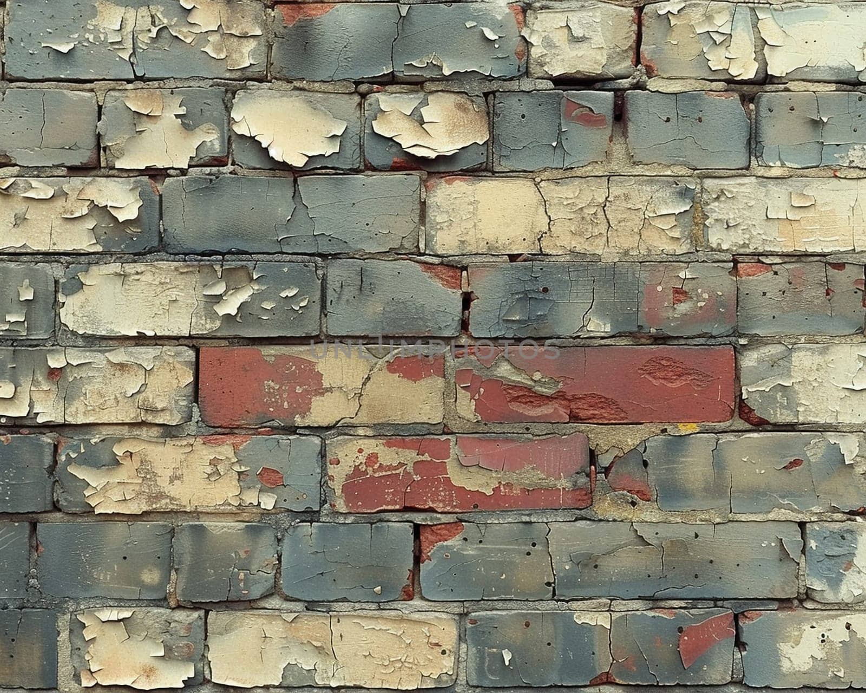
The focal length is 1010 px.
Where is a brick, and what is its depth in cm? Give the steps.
Pixel: (596, 385)
Edge pixels: (458, 385), (731, 385)
Size in the image = 731 - 458 = 273 px
Actual size ~ 21.3 cm
Distance from the camera = focal length * actual size / size in the image = 1010 * 21.3 / 273 = 78.8 cm
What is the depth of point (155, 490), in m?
0.792
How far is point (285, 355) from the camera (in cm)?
79.2
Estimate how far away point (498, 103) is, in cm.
79.2
